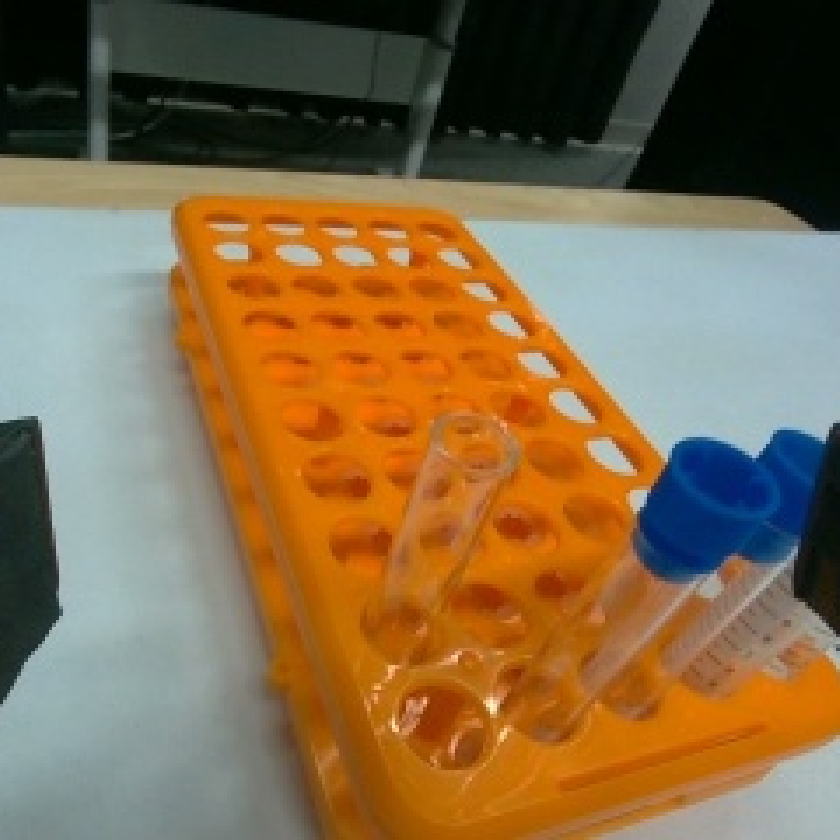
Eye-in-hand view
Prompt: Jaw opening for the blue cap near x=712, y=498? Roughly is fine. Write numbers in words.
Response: fifteen millimetres

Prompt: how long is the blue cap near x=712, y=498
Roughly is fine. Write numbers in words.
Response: twenty-two millimetres

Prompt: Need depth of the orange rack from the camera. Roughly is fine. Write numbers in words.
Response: two hundred fifty-four millimetres

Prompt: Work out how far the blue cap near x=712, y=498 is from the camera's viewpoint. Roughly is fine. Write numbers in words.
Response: one hundred seven millimetres

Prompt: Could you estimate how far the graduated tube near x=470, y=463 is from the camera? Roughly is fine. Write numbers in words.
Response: one hundred thirty millimetres

